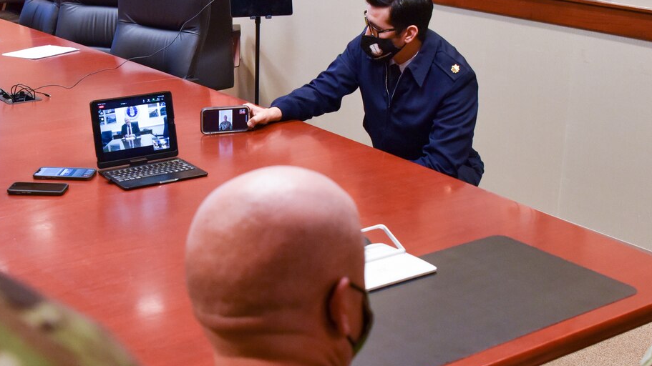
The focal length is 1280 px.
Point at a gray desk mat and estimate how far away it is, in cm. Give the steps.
Position in the image: (474, 307)
Edges: (354, 362), (620, 282)
Apparent size = √((620 − 354)² + (362 − 282)²) = 278 px
True size ≈ 68.2 cm
Depth = focal length × true size ÷ apparent size = 1280 × 68.2 ÷ 278 = 314.0 cm
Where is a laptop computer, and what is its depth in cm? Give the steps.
Position in the image: (138, 140)
Edges: (99, 100), (175, 180)
Apparent size = √((175 − 99)² + (180 − 100)²) = 110 px
True size ≈ 35.2 cm
Depth = focal length × true size ÷ apparent size = 1280 × 35.2 ÷ 110 = 409.6 cm
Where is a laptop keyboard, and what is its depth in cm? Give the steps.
Position in the image: (148, 170)
Edges: (104, 176), (195, 166)
Apparent size = √((195 − 104)² + (176 − 166)²) = 92 px
True size ≈ 28.9 cm
Depth = focal length × true size ÷ apparent size = 1280 × 28.9 ÷ 92 = 402.1 cm
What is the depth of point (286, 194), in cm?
230.4
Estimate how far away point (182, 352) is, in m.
2.921
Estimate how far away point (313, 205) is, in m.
2.312
